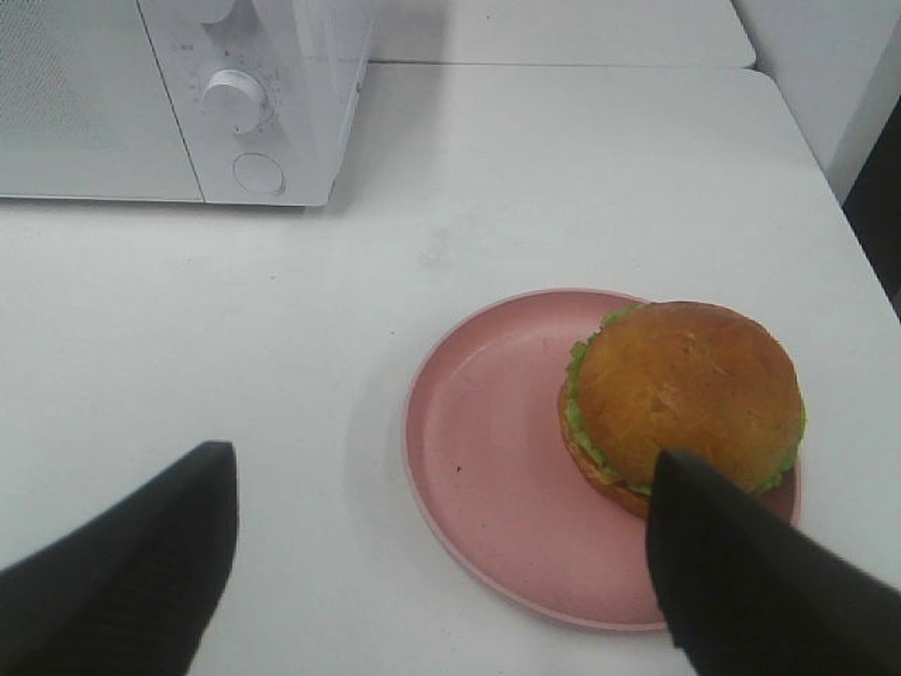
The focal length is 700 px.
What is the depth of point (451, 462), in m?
0.40
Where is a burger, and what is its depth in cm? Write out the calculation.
Position in the image: (690, 376)
Edges: (562, 425), (795, 379)
Span in pixels = sqrt((795 - 562)^2 + (425 - 379)^2) = 237 px
Real span: about 11.4 cm
Distance from the camera = focal length * real span / span in pixels = 700 * 11.4 / 237 = 33.7 cm
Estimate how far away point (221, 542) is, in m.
0.11
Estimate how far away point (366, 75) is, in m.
0.68
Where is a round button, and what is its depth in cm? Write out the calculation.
Position in the image: (258, 172)
Edges: (234, 173), (282, 173)
Span in pixels = 282 - 234 = 48 px
Real span: about 3.5 cm
Distance from the camera = focal length * real span / span in pixels = 700 * 3.5 / 48 = 51.0 cm
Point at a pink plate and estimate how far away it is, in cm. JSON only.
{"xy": [504, 499], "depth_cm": 38.4}
